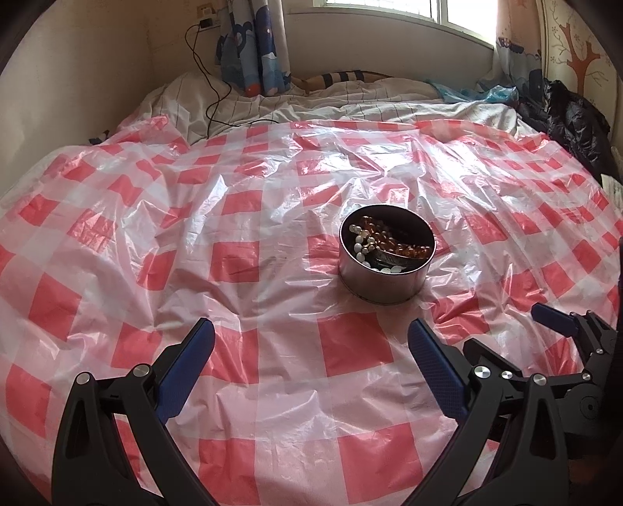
Depth to the surface at (232, 79), please. Answer in centimetres.
=> 68.9
Need depth of the surface at (446, 196) from the camera. Answer in centimetres.
=> 32.4
Camera distance of the surface at (229, 118) in centimetres?
=> 64.0
What distance is the surface at (281, 363) from the camera at in centimetres?
=> 18.7
